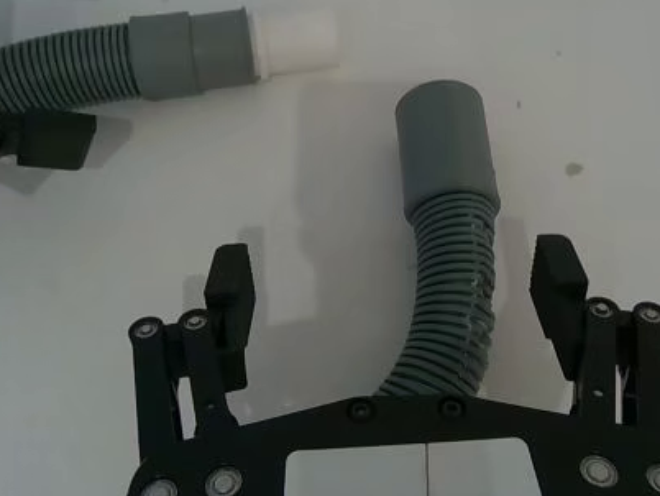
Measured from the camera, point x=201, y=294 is 17.5 centimeters away.
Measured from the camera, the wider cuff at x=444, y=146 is 15.7 centimeters away.
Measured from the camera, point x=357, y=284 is 17.2 centimeters away.
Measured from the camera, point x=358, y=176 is 18.4 centimeters away.
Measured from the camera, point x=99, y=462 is 16.2 centimeters away.
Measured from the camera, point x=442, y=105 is 16.3 centimeters away.
